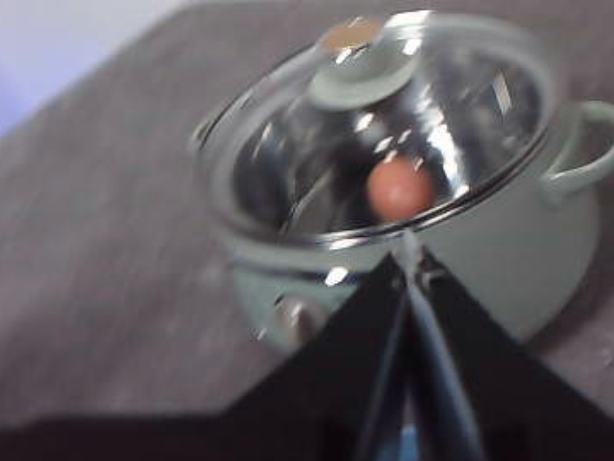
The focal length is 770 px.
Question: How far off is the brown egg from the hand's fingertips?
A: 23.2 cm B: 14.8 cm C: 57.3 cm D: 36.4 cm
Answer: D

Question: Operator check: the lid left or right of TCP?
A: right B: left
Answer: B

Question: How far in the gripper's pointing direction does the lid lie beyond the fingertips?
A: 19.1 cm B: 40.7 cm C: 8.9 cm
Answer: B

